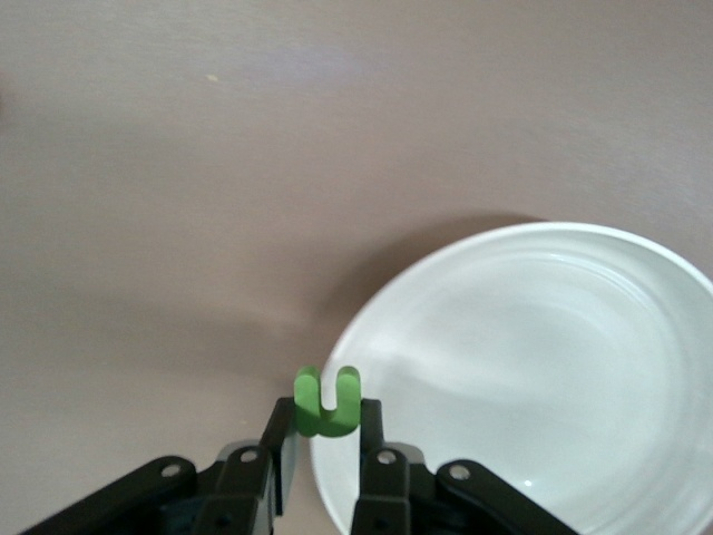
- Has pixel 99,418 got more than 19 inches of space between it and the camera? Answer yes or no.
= no
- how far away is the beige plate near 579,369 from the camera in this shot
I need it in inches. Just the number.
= 8.1
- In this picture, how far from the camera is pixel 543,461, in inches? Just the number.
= 8.6
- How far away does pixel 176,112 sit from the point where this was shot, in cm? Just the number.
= 18.0
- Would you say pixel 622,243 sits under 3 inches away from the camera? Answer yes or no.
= no
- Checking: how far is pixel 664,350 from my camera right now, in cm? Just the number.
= 19.8
